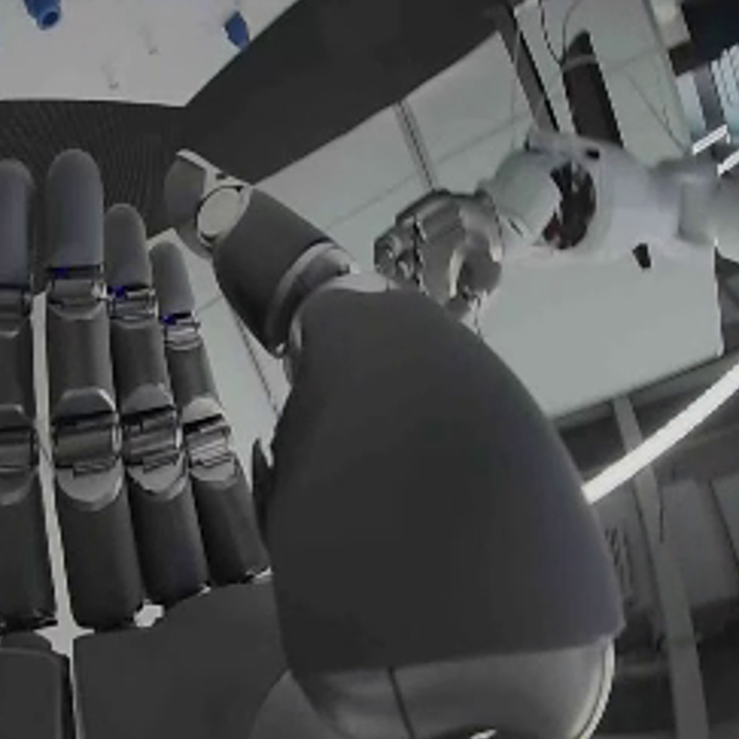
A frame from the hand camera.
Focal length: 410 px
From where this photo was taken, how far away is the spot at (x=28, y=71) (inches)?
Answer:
The camera is 7.5 inches from the spot at (x=28, y=71).
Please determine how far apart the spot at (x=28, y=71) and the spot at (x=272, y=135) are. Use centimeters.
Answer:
They're about 68.0 centimeters apart.
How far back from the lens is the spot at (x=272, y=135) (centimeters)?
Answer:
Looks like 82.5 centimeters.
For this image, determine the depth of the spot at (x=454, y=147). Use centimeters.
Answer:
I'd estimate 147.7 centimeters.
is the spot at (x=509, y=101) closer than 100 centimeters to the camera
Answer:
Nope.
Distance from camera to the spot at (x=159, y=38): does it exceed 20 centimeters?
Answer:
Yep.
